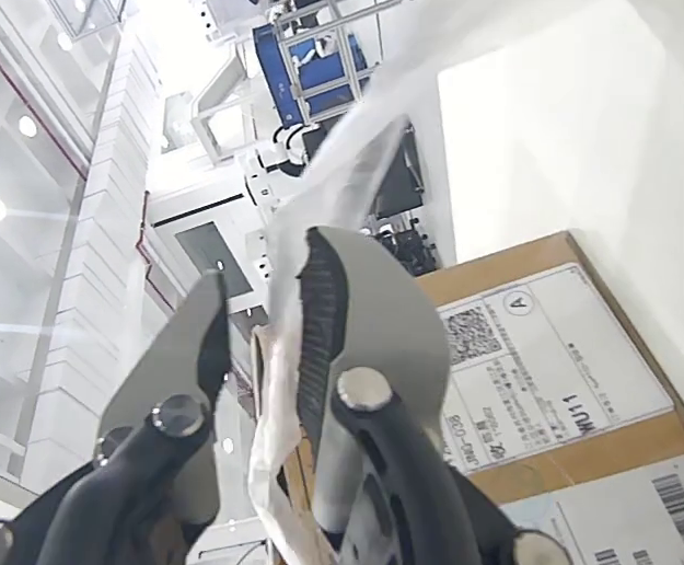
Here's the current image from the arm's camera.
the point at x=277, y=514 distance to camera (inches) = 7.3
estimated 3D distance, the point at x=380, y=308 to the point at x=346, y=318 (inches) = 0.3
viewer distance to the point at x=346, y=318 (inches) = 4.0
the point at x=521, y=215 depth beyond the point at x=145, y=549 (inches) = 9.9
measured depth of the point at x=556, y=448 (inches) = 8.4
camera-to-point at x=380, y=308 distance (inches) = 4.1
